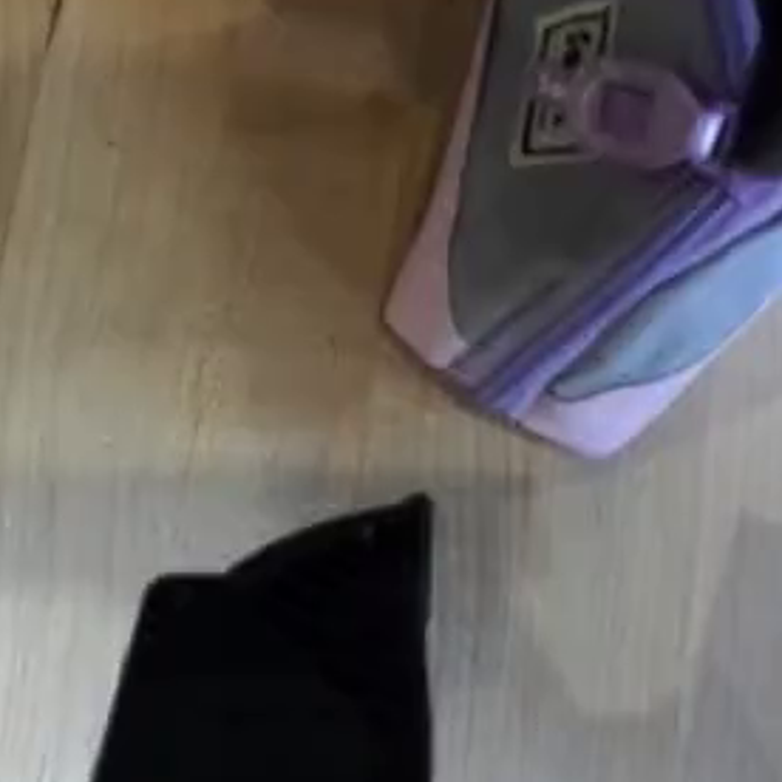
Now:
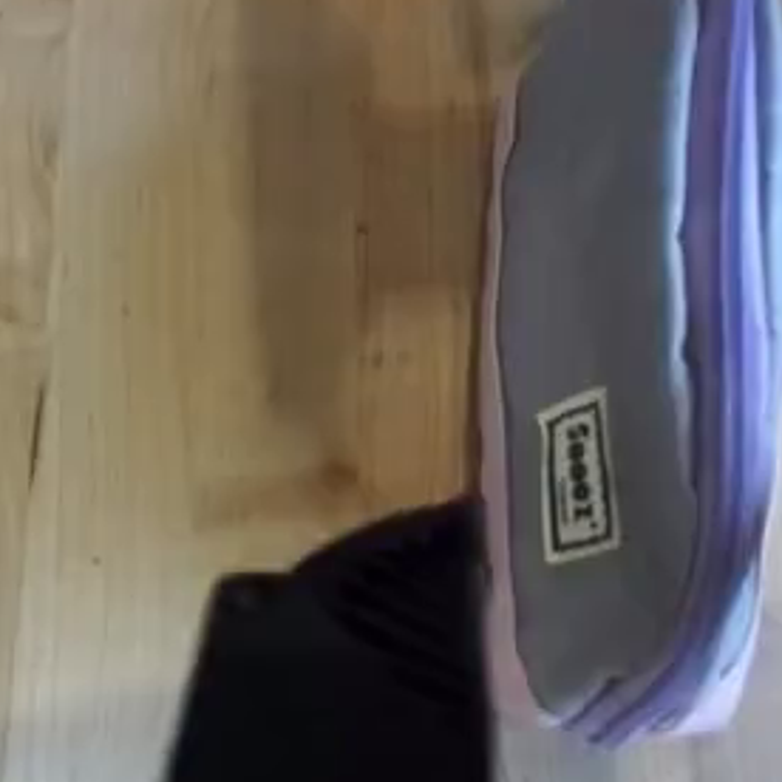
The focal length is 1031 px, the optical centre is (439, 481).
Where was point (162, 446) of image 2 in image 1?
[199, 32]
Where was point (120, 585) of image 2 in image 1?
[134, 172]
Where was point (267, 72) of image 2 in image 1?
out of view
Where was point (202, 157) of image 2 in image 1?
out of view
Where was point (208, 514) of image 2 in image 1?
[239, 117]
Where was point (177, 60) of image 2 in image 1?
out of view
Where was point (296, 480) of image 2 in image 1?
[339, 101]
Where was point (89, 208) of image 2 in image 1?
out of view
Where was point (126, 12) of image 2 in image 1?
out of view
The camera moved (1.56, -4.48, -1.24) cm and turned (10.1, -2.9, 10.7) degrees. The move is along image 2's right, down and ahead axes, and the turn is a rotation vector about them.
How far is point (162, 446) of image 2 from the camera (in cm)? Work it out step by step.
In image 1: (199, 32)
Lens distortion: small
With the camera's turn undone = (199, 32) rotated by (-10.1, 2.9, -10.7) degrees = (207, 281)
Disparity in y = 281 − 446 = -165 px
Pixels from centre = 281 − 481 = -200 px
Depth = (focal length × move down − pixels from centre × move ahead) / disparity = (1031 × (-4.48) − (-200) × (-1.24)) / (-165) = (-4618.88 − 248) / (-165) = -4866.88 / (-165) = 29.5 cm
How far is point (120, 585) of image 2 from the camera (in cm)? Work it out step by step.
In image 1: (134, 172)
Lens distortion: small
With the camera's turn undone = (134, 172) rotated by (-10.1, 2.9, -10.7) degrees = (165, 418)
Disparity in y = 418 − 585 = -167 px
Pixels from centre = 418 − 481 = -63 px
Depth = (focal length × move down − pixels from centre × move ahead) / disparity = (1031 × (-4.48) − (-63) × (-1.24)) / (-167) = (-4618.88 − 78.12) / (-167) = -4697 / (-167) = 28.1 cm
